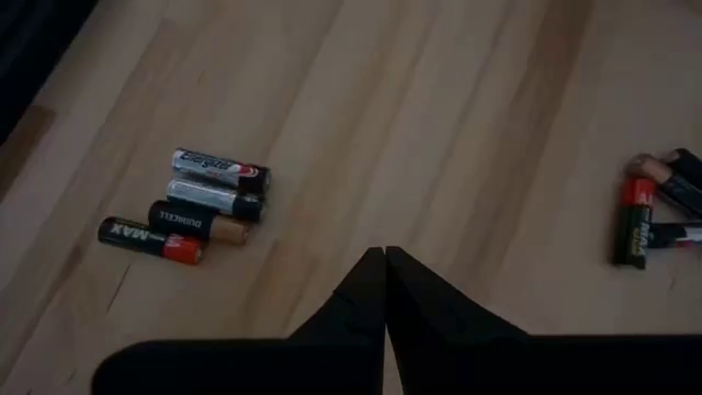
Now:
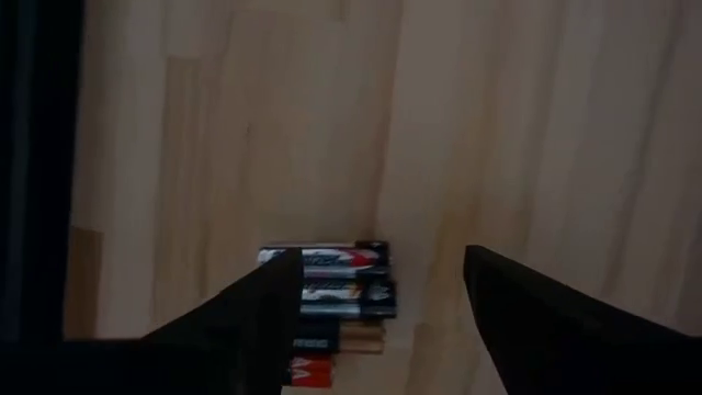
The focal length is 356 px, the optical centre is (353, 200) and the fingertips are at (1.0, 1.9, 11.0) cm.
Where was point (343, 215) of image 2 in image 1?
[245, 146]
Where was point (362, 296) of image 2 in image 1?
[238, 197]
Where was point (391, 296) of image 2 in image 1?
[259, 202]
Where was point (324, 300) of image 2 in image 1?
[210, 190]
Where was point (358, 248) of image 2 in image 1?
[247, 165]
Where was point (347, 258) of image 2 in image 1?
[236, 167]
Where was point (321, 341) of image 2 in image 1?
[197, 222]
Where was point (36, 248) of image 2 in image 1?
out of view
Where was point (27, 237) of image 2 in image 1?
out of view
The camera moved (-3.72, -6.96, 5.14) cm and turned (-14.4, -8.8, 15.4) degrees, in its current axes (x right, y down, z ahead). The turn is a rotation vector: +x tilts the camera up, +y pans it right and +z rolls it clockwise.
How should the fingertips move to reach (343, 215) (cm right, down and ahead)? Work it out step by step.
In image 1: (245, 146)
Lens distortion: small
Corrected for the turn = (245, 146) rotated by (14.4, 8.8, -15.4) degrees = (275, 79)
Disparity in y = 79 − 215 = -136 px
Pixels from centre = 79 − 200 = -121 px
Depth = (focal length × move down − pixels from centre × move ahead) / disparity = (356 × (-6.96) − (-121) × 5.14) / (-136) = (-2477.76 − (-621.94)) / (-136) = -1855.82 / (-136) = 13.6 cm
Right of the camera = (x − centre x) × depth / focal length = (343 − 353) × 13.6 / 356 = -0.4 cm
Down from the camera = (y − centre y) × depth / focal length = (215 − 200) × 13.6 / 356 = 0.6 cm
From the fingertips = (right, down, depth) − fingertips = (-0.4, 0.6, 13.6) − (1.0, 1.9, 11.0) = (-1.4, -1.3, 2.6) cm
Between the fingers? no
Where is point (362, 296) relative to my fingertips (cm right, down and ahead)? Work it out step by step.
In image 1: (238, 197)
Lens distortion: small
Corrected for the turn = (238, 197) rotated by (14.4, 8.8, -15.4) degrees = (285, 132)
Disparity in y = 132 − 296 = -164 px
Pixels from centre = 132 − 200 = -68 px
Depth = (focal length × move down − pixels from centre × move ahead) / disparity = (356 × (-6.96) − (-68) × 5.14) / (-164) = (-2477.76 − (-349.52)) / (-164) = -2128.24 / (-164) = 13.0 cm
Right of the camera = (x − centre x) × depth / focal length = (362 − 353) × 13.0 / 356 = 0.3 cm
Down from the camera = (y − centre y) × depth / focal length = (296 − 200) × 13.0 / 356 = 3.5 cm
From the fingertips = (right, down, depth) − fingertips = (0.3, 3.5, 13.0) − (1.0, 1.9, 11.0) = (-0.7, 1.6, 2.0) cm
Between the fingers? no
